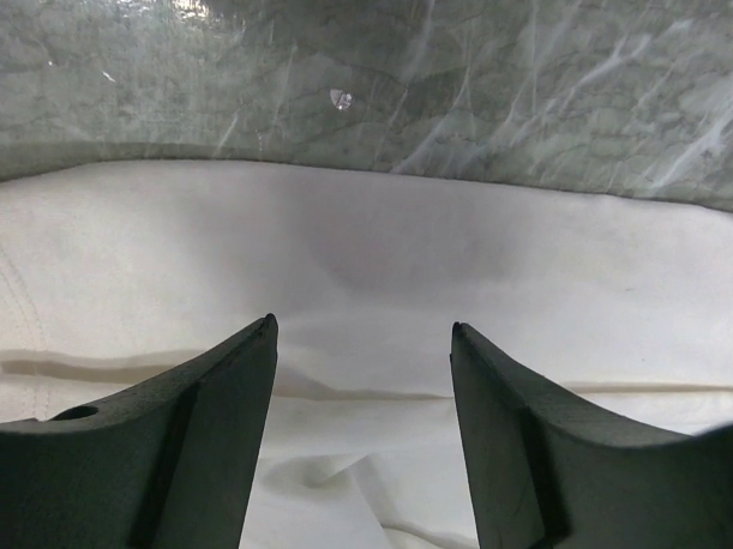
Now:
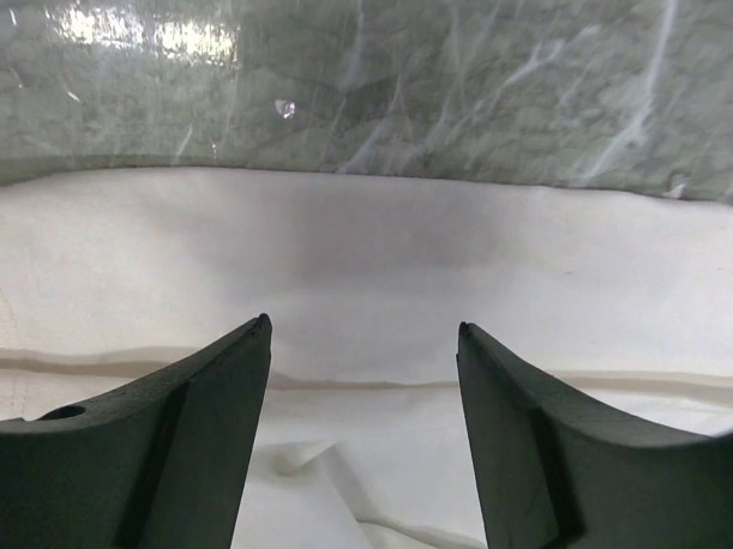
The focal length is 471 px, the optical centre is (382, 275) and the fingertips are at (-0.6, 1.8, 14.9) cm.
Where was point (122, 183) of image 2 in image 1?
[158, 176]
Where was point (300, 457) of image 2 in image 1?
[331, 468]
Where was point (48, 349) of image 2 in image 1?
[74, 351]
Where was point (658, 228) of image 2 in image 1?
[723, 244]
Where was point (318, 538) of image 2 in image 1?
[344, 548]
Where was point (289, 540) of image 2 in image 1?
[314, 548]
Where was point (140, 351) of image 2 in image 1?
[170, 356]
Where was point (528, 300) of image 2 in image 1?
[581, 316]
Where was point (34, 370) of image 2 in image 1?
[57, 377]
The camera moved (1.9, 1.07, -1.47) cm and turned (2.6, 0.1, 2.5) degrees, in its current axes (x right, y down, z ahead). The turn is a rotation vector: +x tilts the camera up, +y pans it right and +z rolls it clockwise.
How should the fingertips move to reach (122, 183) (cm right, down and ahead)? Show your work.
In image 1: (158, 176)
Lens distortion: small
Without the rotation = (158, 176) rotated by (-2.6, -0.1, -2.5) degrees = (155, 208)
Disparity in x = 155 - 122 = 33 px
Pixels from centre = 155 - 382 = -227 px
Depth = (focal length * move right - pixels from centre * move ahead) / disparity = (471 * 1.9 - (-227) * (-1.47)) / 33 = (894.9 - 333.69) / 33 = 561.21 / 33 = 17.0 cm
Right of the camera = (x - centre x) * depth / focal length = (122 - 382) * 17.0 / 471 = -9.4 cm
Down from the camera = (y - centre y) * depth / focal length = (183 - 275) * 17.0 / 471 = -3.3 cm
Offset = (right, down, depth) - fingertips = (-9.4, -3.3, 17.0) - (-0.6, 1.8, 14.9) = (-8.8, -5.1, 2.1) cm
Between the fingers? no
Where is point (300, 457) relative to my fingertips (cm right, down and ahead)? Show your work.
In image 1: (331, 468)
Lens distortion: small
Without the rotation = (331, 468) rotated by (-2.6, -0.1, -2.5) degrees = (338, 496)
Disparity in y = 496 - 457 = 39 px
Pixels from centre = 496 - 275 = 221 px
Depth = (focal length * move down - pixels from centre * move ahead) / disparity = (471 * 1.07 - 221 * (-1.47)) / 39 = (503.97 - (-324.87)) / 39 = 828.84 / 39 = 21.3 cm
Right of the camera = (x - centre x) * depth / focal length = (300 - 382) * 21.3 / 471 = -3.7 cm
Down from the camera = (y - centre y) * depth / focal length = (457 - 275) * 21.3 / 471 = 8.2 cm
Offset = (right, down, depth) - fingertips = (-3.7, 8.2, 21.3) - (-0.6, 1.8, 14.9) = (-3.1, 6.4, 6.4) cm
Between the fingers? no
